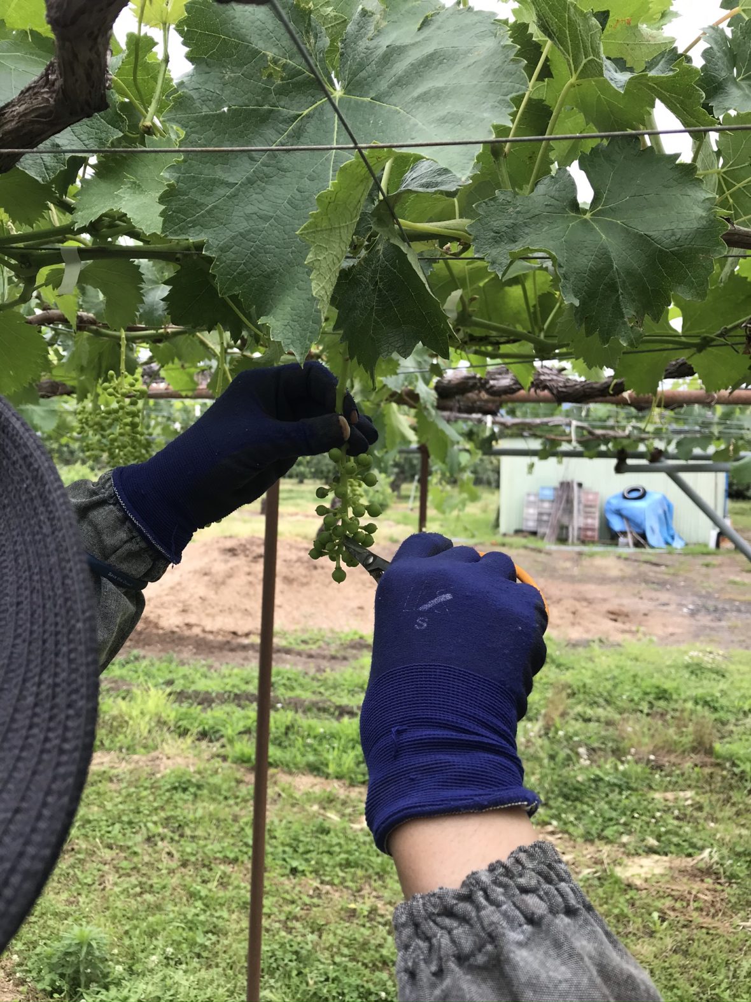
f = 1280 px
Is the ribbed glove cuff at (438, 746) more in the foreground than the pruning scissors at (382, 566)?
(a) Yes
(b) No
=> a
How far from the camera would you say point (151, 552) is?
(a) 44.1 cm
(b) 86.6 cm
(c) 170.4 cm
=> b
Camera-to-point (207, 187) range?
(a) 43.4 cm
(b) 70.6 cm
=> b
I'd like the distance from the camera to point (681, 261).
(a) 78.5 cm
(b) 158.1 cm
(c) 111.4 cm
=> a
Quick one: depth of point (233, 164)?
(a) 46.1 cm
(b) 70.6 cm
(c) 108.1 cm
(d) 30.1 cm
=> b
